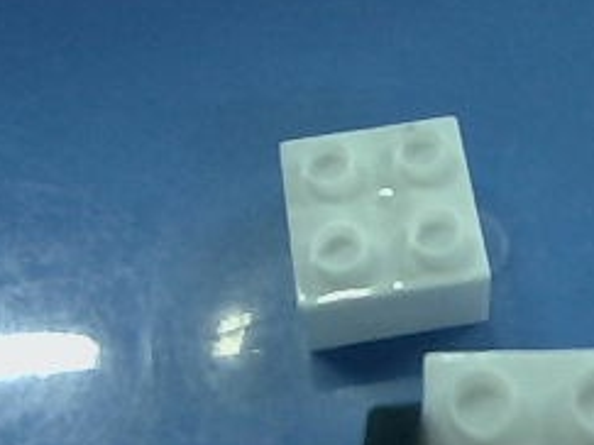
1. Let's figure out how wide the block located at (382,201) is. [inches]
Just about 1.2 inches.
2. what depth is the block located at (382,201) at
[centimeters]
That's 19.3 centimeters.
